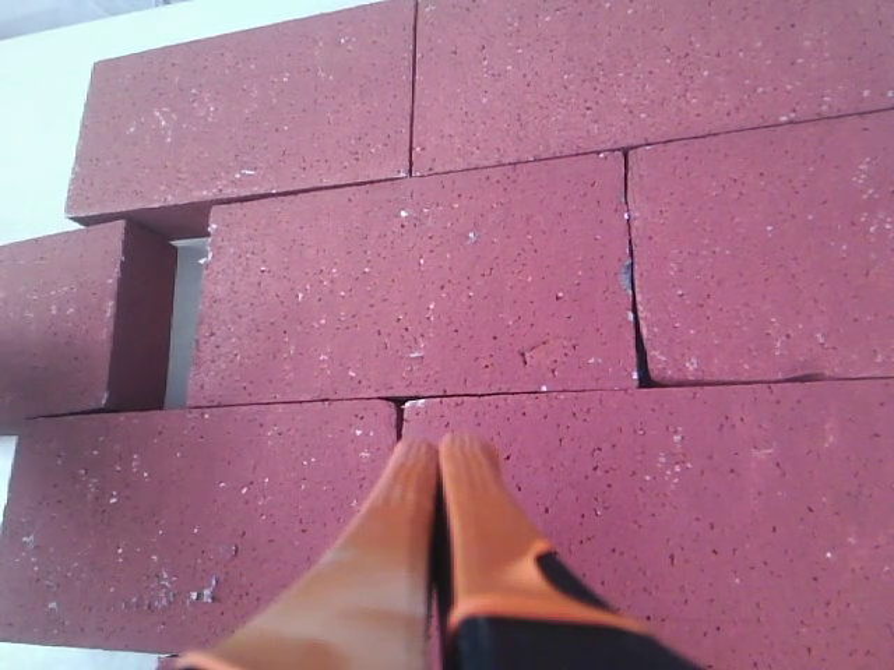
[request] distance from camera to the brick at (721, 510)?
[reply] 11 inches
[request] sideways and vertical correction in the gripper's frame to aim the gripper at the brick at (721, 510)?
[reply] right by 4 inches, then down by 4 inches
